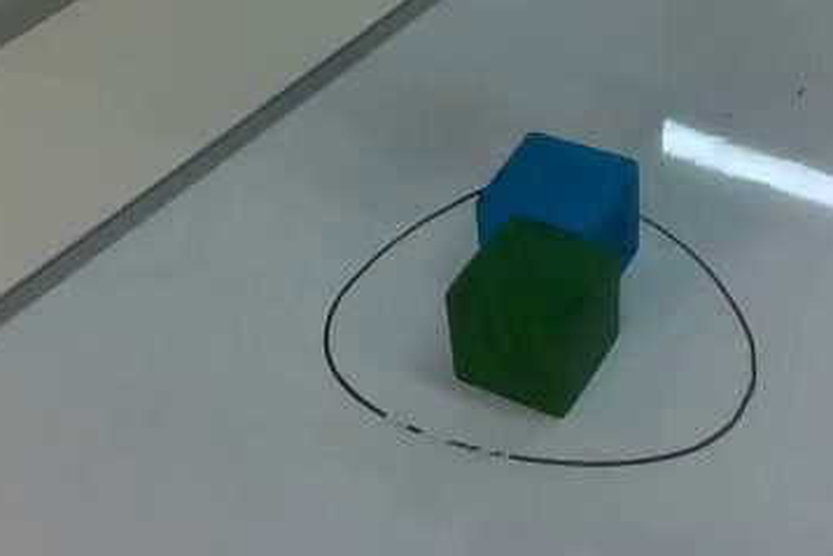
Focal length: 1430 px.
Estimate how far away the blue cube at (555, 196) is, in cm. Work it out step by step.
Real size ≈ 6.2 cm
Opposite edges: (488, 184), (637, 211)
Apparent size = √((637 - 488)² + (211 - 184)²) = 151 px
Distance = focal length · real size / apparent size = 1430 · 6.2 / 151 = 58.7 cm
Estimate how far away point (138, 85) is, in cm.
75.8
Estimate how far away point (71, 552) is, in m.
0.529
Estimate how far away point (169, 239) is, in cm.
65.5
